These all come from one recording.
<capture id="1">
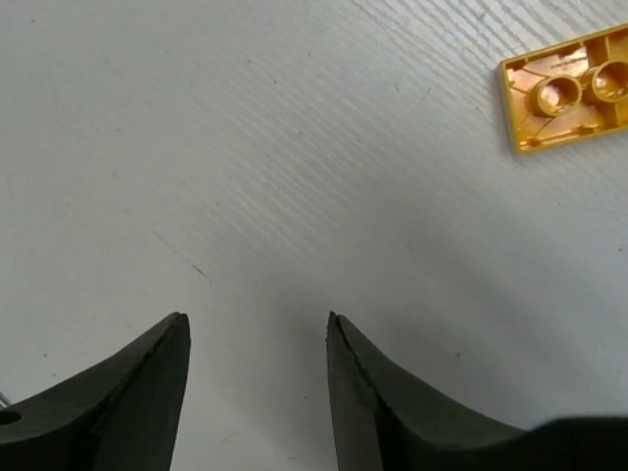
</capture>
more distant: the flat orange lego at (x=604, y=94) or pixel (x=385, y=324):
Pixel (x=385, y=324).
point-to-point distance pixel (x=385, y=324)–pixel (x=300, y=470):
92 millimeters.
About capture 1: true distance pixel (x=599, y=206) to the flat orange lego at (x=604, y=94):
43 millimeters.
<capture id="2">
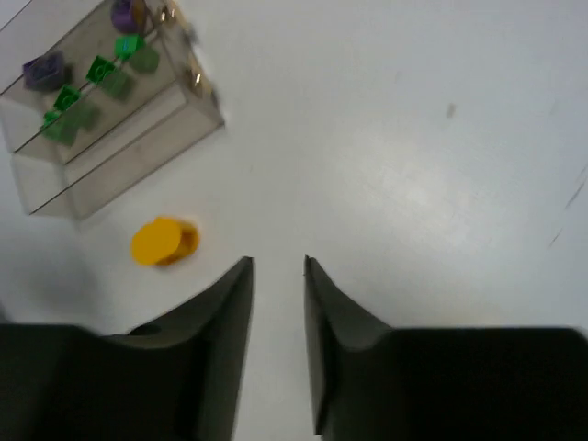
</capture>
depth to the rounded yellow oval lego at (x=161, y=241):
352 millimeters.
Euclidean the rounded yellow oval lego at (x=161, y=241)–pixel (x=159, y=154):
109 millimeters.
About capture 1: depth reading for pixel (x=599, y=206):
200 millimeters.
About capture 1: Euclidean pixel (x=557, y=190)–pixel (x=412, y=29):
81 millimeters.
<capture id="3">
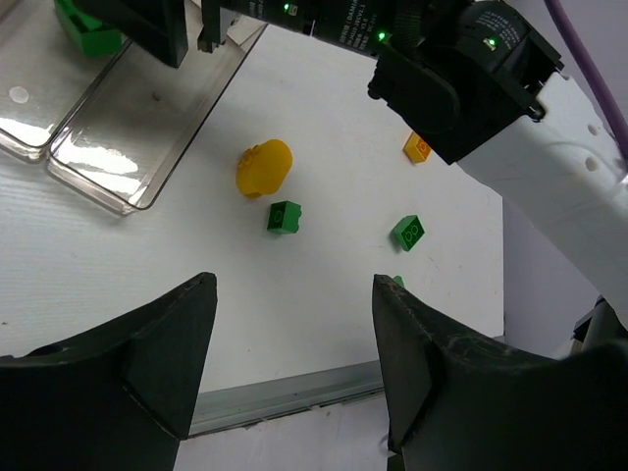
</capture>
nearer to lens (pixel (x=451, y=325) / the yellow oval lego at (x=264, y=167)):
Pixel (x=451, y=325).
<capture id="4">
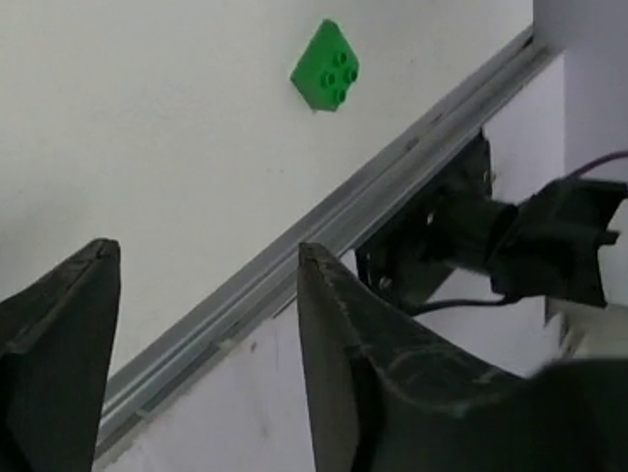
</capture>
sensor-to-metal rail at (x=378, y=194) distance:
514 millimeters.
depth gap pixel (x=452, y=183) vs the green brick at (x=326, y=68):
192 millimeters.
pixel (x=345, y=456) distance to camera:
90 millimeters.
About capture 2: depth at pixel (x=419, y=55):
315 millimeters.
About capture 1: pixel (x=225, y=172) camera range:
233 millimeters.
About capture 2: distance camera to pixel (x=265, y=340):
340 millimeters.
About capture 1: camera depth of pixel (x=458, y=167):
209 millimeters.
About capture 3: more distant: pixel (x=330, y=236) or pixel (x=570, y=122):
Pixel (x=330, y=236).
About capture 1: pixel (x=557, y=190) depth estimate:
202 millimeters.
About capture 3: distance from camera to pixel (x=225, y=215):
401 millimeters.
